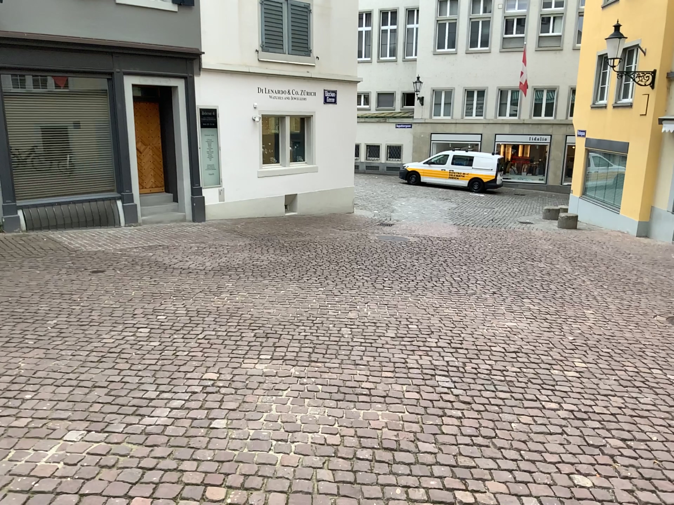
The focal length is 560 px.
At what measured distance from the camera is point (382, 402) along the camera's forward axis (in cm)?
361

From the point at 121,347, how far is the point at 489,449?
300 cm

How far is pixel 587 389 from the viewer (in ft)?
13.5

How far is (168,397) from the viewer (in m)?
3.53

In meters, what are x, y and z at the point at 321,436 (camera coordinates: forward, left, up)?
(3.10, 0.06, -1.02)

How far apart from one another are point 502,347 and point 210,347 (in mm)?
2552

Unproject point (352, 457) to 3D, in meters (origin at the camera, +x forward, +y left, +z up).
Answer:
(2.90, -0.11, -1.06)

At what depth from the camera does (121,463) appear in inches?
108

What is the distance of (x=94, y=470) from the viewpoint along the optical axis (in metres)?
2.65

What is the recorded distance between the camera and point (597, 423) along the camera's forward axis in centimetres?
353

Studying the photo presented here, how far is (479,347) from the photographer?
4965mm

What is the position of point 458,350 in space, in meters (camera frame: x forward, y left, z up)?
(4.87, -1.10, -0.84)

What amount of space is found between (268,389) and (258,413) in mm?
371

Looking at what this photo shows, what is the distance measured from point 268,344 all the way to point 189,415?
155cm

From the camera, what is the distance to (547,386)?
411cm

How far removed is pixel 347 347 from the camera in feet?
15.8

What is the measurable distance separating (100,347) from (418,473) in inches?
115
